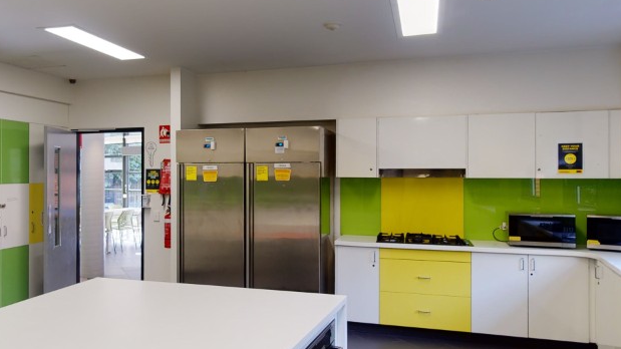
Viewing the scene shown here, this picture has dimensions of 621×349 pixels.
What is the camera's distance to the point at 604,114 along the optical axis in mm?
4890

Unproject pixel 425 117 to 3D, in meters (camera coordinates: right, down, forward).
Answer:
(1.02, -0.53, 5.15)

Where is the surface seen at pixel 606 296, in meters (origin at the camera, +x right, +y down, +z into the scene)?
(2.13, 0.89, 4.34)

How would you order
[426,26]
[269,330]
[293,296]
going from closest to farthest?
[269,330] → [293,296] → [426,26]

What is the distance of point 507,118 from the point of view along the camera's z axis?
5.02 metres

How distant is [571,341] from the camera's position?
4829mm

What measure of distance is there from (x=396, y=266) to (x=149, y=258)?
2.65 meters

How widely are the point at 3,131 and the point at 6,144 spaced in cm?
13

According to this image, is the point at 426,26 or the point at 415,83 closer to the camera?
the point at 426,26

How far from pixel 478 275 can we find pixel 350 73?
2240 millimetres

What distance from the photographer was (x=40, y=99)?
552 cm

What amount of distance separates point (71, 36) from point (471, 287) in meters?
3.98

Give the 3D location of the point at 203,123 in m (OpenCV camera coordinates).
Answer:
(-1.23, -0.57, 5.91)

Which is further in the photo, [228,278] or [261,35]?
[228,278]

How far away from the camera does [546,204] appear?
527cm

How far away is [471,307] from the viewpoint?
4.95m

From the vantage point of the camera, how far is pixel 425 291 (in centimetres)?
503

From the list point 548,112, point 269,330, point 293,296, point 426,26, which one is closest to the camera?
point 269,330

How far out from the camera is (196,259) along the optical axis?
522cm

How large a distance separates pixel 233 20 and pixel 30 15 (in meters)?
1.42

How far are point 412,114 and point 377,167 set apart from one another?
2.16 feet

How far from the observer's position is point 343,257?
515cm
